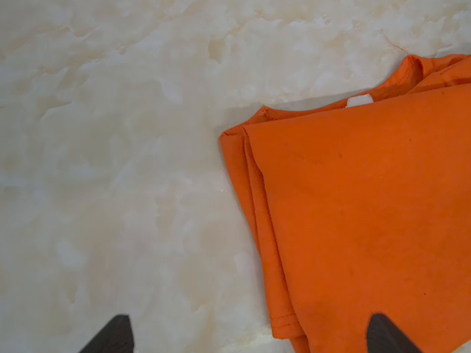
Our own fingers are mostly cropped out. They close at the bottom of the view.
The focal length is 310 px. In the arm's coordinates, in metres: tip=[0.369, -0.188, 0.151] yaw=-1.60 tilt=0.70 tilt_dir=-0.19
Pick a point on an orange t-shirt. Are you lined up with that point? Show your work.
Orange t-shirt: at (403, 214)
Where the gripper would land if lowered straight down: (227, 273)
Gap right in the image ≈ 0.137 m
Gap up in the image ≈ 0.042 m
Image right, in the arm's axes = (cos(yaw), sin(yaw)) = (cos(-1.60), sin(-1.60)) = (-0.029, -1.000)
Image up, in the arm's axes = (-sin(yaw), cos(yaw)) = (1.000, -0.029)
Move = gap right × image right + gap up × image up = 0.137 × (-0.029, -1.000) + 0.042 × (1.000, -0.029) = (0.038, -0.138) m
Goal = tip + move = (0.369, -0.188) + (0.038, -0.138) = (0.407, -0.326) m
Length of the move = √(0.038² + (-0.138)²) = 0.143 m
Lined up (within 0.02 m)? 0.143 ≥ 0.02, so no
